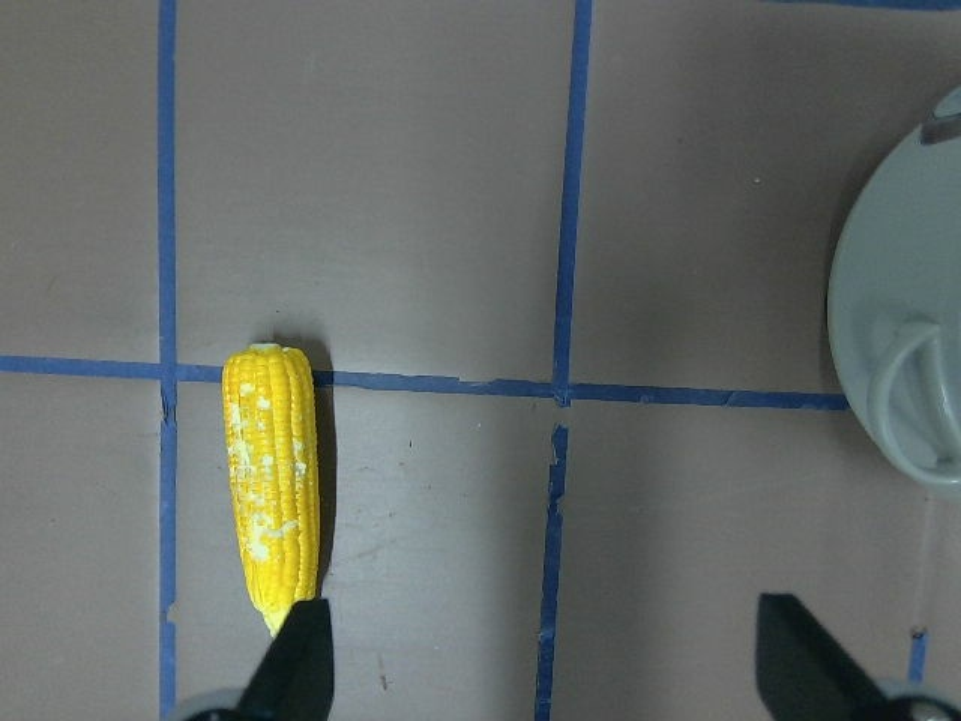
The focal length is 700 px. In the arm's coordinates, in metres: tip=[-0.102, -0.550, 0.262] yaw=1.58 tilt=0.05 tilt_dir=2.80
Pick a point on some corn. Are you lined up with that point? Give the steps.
Corn: pixel (268, 386)
Where the gripper would land: (500, 429)
Error right in the picture ≈ -0.128 m
Error up in the picture ≈ 0.033 m
Picture right, in the arm's axes = (cos(yaw), sin(yaw)) = (cos(1.58), sin(1.58)) = (-0.009, 1.000)
Picture up, in the arm's axes = (-sin(yaw), cos(yaw)) = (-1.000, -0.009)
Move = error right * picture right + error up * picture up = -0.128 * (-0.009, 1.000) + 0.033 * (-1.000, -0.009) = (-0.032, -0.128) m
Goal = tip + move = (-0.102, -0.550) + (-0.032, -0.128) = (-0.134, -0.678) m
Distance to move = sqrt((-0.032)^2 + (-0.128)^2) = 0.132 m
Lined up (within 0.02 m)? 0.132 >= 0.02, so no
